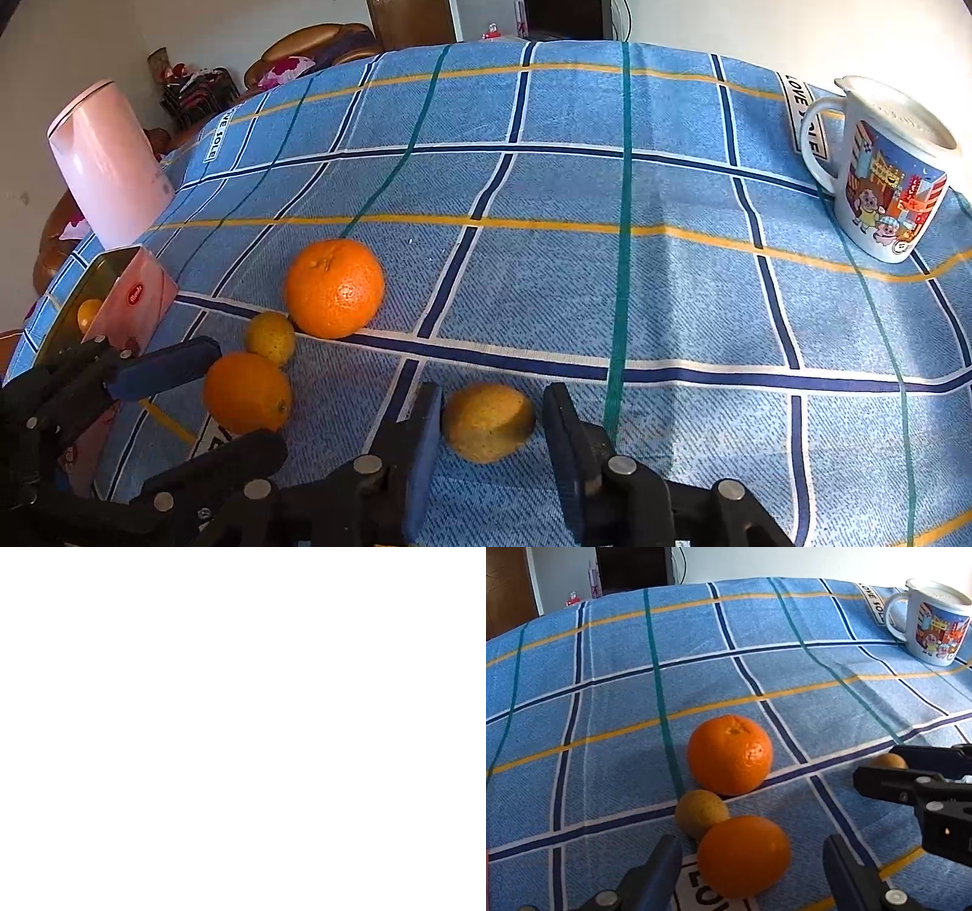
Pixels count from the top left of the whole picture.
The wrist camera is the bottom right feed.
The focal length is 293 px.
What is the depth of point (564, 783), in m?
0.160
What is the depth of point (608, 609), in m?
0.260
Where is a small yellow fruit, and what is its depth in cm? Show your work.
Position in the image: (701, 812)
Endpoints: (678, 826), (719, 797)
Apparent span = √((719 − 678)² + (826 − 797)²) = 50 px
Real span ≈ 2.4 cm
Distance from the camera = focal length × real span ÷ apparent span = 293 × 2.4 ÷ 50 = 14.1 cm
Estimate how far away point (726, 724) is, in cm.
15.1
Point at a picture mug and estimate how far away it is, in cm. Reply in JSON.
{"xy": [935, 623], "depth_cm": 26.5}
